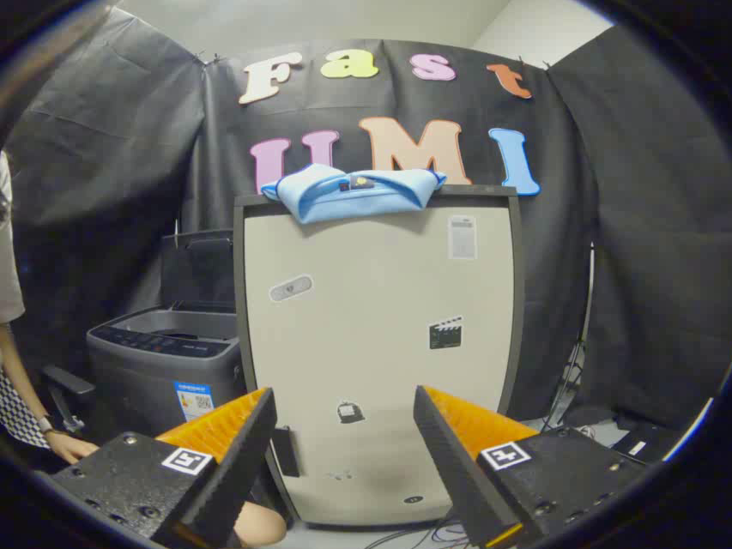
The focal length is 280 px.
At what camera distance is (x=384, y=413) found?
0.316 m

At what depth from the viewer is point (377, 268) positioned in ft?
1.031

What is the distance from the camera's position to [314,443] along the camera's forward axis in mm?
314

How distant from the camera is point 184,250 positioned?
66.8 cm

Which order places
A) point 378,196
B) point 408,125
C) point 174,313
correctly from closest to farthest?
1. point 378,196
2. point 174,313
3. point 408,125

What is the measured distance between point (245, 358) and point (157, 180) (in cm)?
72.4

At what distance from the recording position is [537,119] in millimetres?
802

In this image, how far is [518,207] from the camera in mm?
324

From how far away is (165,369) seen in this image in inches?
12.89

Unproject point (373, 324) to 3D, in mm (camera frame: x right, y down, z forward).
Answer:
(9, 65, 315)

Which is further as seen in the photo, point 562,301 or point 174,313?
point 562,301

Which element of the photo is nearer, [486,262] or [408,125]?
[486,262]

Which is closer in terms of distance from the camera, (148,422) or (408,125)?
(148,422)

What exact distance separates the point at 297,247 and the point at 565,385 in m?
1.256

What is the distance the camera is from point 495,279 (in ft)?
1.053

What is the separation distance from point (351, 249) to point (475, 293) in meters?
0.160

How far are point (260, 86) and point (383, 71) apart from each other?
454 mm

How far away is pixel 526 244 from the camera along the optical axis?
82.7 centimetres

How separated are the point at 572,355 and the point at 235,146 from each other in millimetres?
1566

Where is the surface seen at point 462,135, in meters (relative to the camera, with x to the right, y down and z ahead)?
(0.327, -0.527, 0.785)

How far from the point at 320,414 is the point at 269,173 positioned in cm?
78.7

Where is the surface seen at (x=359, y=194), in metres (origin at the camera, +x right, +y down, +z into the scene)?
(-0.006, -0.101, 0.297)

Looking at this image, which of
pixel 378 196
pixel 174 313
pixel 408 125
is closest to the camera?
pixel 378 196
